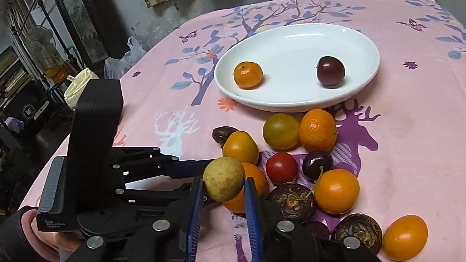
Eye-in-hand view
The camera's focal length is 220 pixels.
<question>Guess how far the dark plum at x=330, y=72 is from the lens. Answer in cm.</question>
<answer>approximately 24.6 centimeters</answer>
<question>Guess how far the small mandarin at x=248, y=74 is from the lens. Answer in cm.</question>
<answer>approximately 30.3 centimeters</answer>
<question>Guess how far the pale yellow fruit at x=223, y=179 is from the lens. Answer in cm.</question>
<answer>approximately 12.1 centimeters</answer>
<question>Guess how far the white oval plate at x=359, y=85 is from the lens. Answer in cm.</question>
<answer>approximately 20.7 centimeters</answer>
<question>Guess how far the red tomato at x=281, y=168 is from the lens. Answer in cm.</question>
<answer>approximately 19.1 centimeters</answer>
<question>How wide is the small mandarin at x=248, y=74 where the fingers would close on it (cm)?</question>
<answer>approximately 4.3 centimeters</answer>
